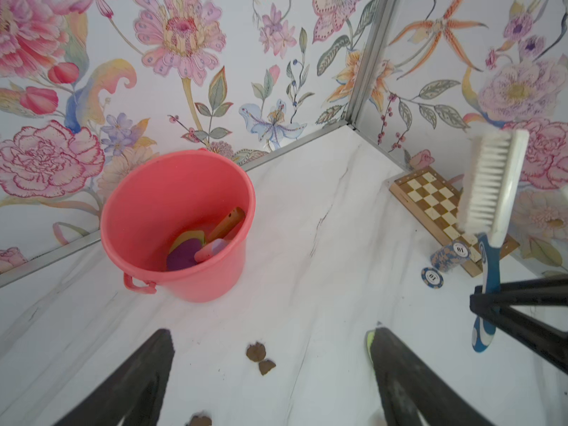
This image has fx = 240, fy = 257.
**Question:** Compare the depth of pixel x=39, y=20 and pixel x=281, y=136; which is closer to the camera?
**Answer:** Pixel x=39, y=20

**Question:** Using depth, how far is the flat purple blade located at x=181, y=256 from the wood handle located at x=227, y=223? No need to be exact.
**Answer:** 0.12 metres

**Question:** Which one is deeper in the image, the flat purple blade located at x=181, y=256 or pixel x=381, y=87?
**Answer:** Pixel x=381, y=87

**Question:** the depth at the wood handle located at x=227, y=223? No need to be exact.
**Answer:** 0.40 metres

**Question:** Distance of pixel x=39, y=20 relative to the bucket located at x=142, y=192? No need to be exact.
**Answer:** 0.23 metres

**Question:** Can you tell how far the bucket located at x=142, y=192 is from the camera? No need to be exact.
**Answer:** 0.38 metres

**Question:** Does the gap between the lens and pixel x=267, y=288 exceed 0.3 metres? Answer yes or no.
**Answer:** Yes

